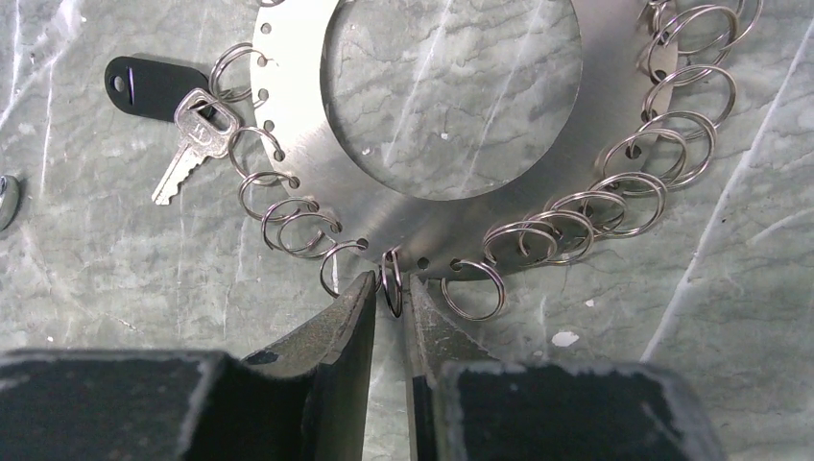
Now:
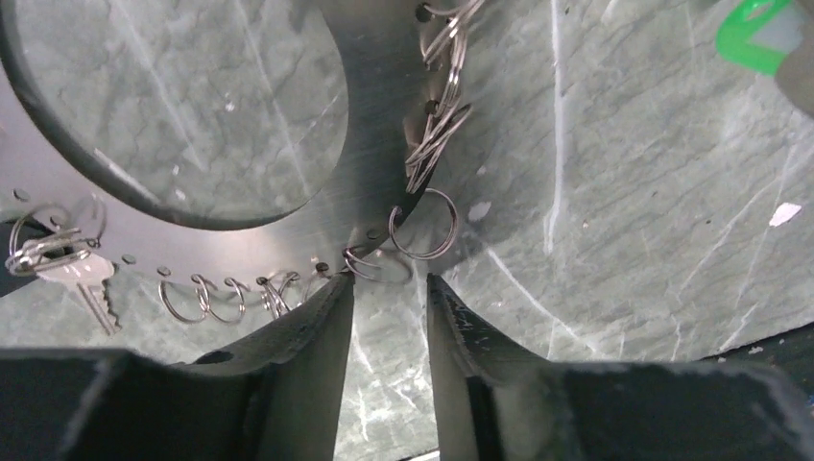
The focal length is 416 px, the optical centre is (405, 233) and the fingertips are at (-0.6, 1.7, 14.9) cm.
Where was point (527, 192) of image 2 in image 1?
[615, 347]
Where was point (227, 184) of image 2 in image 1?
[390, 186]
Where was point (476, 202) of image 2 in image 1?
[567, 328]
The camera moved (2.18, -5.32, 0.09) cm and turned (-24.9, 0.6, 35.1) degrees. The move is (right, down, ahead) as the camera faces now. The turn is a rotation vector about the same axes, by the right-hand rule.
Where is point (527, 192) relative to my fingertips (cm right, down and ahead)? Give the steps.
In image 1: (615, 347)
Lens distortion: small
Without the rotation = (615, 347) rotated by (24.9, -0.6, -35.1) degrees = (591, 28)
Parallax in y = 28 - 192 = -164 px
Pixels from centre = 28 - 233 = -205 px
Depth = (focal length * move down - pixels from centre * move ahead) / parallax = (416 * (-5.32) - (-205) * 0.09) / (-164) = (-2213.12 - (-18.45)) / (-164) = -2194.67 / (-164) = 13.4 cm
Right of the camera = (x - centre x) * depth / focal length = (527 - 405) * 13.4 / 416 = 3.9 cm
Down from the camera = (y - centre y) * depth / focal length = (192 - 233) * 13.4 / 416 = -1.3 cm
Offset = (right, down, depth) - fingertips = (3.9, -1.3, 13.4) - (-0.6, 1.7, 14.9) = (4.5, -3.0, -1.5) cm
Is that point where the fingertips would close? no
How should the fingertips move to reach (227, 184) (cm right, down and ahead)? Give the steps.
In image 1: (390, 186)
Lens distortion: small
Without the rotation = (390, 186) rotated by (24.9, -0.6, -35.1) degrees = (296, 16)
Parallax in y = 16 - 184 = -168 px
Pixels from centre = 16 - 233 = -217 px
Depth = (focal length * move down - pixels from centre * move ahead) / parallax = (416 * (-5.32) - (-217) * 0.09) / (-168) = (-2213.12 - (-19.53)) / (-168) = -2193.59 / (-168) = 13.1 cm
Right of the camera = (x - centre x) * depth / focal length = (227 - 405) * 13.1 / 416 = -5.6 cm
Down from the camera = (y - centre y) * depth / focal length = (184 - 233) * 13.1 / 416 = -1.5 cm
Offset = (right, down, depth) - fingertips = (-5.6, -1.5, 13.1) - (-0.6, 1.7, 14.9) = (-5.0, -3.2, -1.8) cm
Is that point where the fingertips would close? no
